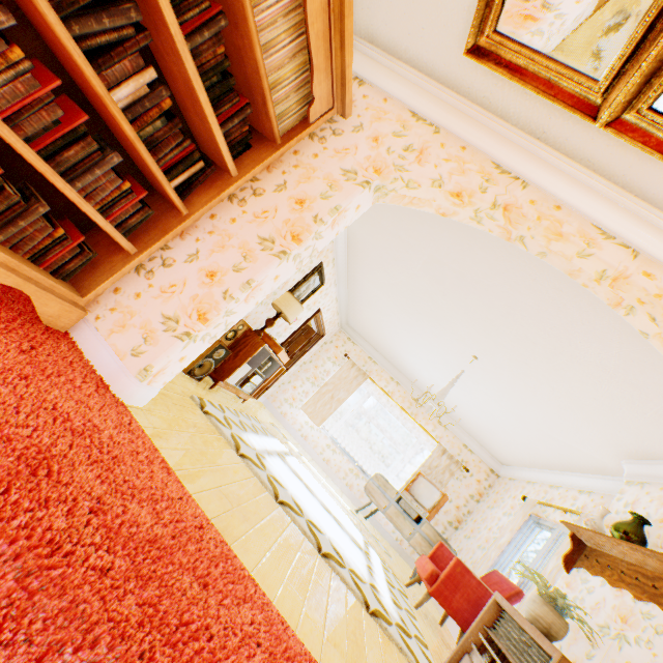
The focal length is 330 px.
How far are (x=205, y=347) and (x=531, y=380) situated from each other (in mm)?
4273

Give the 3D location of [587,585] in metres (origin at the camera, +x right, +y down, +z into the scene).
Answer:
(2.64, 2.62, 3.41)

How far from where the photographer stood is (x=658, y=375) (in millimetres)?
2965

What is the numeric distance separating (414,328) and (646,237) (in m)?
4.16

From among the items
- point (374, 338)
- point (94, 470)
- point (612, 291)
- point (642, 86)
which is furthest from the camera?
point (374, 338)

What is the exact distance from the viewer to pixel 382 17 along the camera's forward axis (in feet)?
8.31

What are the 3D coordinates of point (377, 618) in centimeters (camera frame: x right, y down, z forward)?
(38, 235, 271)

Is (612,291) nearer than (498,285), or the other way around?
(612,291)

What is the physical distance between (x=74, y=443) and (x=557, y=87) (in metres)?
3.15

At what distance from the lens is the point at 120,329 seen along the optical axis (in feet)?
6.96

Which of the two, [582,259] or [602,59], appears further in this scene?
[582,259]

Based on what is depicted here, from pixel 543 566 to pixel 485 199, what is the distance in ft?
17.9

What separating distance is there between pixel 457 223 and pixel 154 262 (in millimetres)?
2882

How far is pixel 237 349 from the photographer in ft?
15.3

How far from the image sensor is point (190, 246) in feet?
7.59

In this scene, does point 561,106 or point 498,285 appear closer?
point 561,106

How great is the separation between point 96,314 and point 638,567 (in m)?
5.08

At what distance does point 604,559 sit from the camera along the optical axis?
3.47 metres

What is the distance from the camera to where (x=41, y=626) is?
75 centimetres

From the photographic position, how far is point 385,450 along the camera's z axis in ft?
244

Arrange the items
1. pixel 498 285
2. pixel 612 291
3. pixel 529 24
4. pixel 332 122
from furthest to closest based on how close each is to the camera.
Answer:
pixel 498 285, pixel 332 122, pixel 612 291, pixel 529 24

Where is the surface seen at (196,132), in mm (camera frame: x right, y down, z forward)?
(-884, -1304, 2168)

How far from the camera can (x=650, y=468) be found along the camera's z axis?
3.81m
